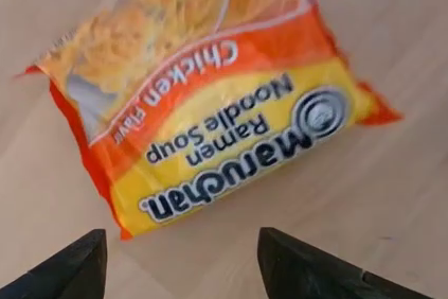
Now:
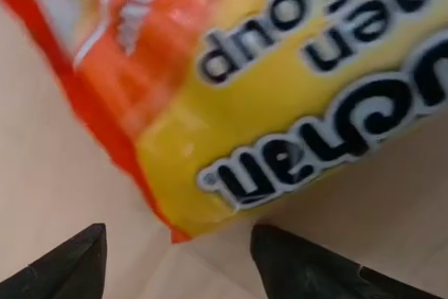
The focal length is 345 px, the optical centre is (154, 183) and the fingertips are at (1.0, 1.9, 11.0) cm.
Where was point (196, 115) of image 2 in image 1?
[142, 175]
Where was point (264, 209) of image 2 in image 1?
[167, 223]
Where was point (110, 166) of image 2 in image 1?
[93, 192]
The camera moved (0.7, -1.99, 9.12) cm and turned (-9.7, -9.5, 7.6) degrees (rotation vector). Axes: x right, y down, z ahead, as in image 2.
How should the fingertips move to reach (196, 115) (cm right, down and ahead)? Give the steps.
Same point in image 1: (142, 175)
Lens distortion: small
With the camera's turn undone = (142, 175) rotated by (9.7, 9.5, -7.6) degrees = (195, 113)
Parallax in y = 113 - 115 = -2 px, too small to triangulate
Estimated depth: about 6.6 cm
Right of the camera = (x - centre x) * depth / focal length = (196 - 154) * 6.6 / 345 = 0.8 cm
Down from the camera = (y - centre y) * depth / focal length = (115 - 183) * 6.6 / 345 = -1.3 cm
Offset = (right, down, depth) - fingertips = (0.8, -1.3, 6.6) - (1.0, 1.9, 11.0) = (-0.2, -3.2, -4.4) cm
Between the fingers? no
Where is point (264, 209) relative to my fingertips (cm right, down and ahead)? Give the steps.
Same point in image 1: (167, 223)
Lens distortion: small
With the camera's turn undone = (167, 223) rotated by (9.7, 9.5, -7.6) degrees = (226, 159)
Parallax in y = 159 - 209 = -50 px
Pixels from centre = 159 - 183 = -24 px
Depth = (focal length * move down - pixels from centre * move ahead) / parallax = (345 * (-1.99) - (-24) * 9.12) / (-50) = (-686.55 - (-218.88)) / (-50) = -467.67 / (-50) = 9.4 cm
Right of the camera = (x - centre x) * depth / focal length = (264 - 154) * 9.4 / 345 = 3.0 cm
Down from the camera = (y - centre y) * depth / focal length = (209 - 183) * 9.4 / 345 = 0.7 cm
Offset = (right, down, depth) - fingertips = (3.0, 0.7, 9.4) - (1.0, 1.9, 11.0) = (2.0, -1.2, -1.6) cm
Between the fingers? maybe
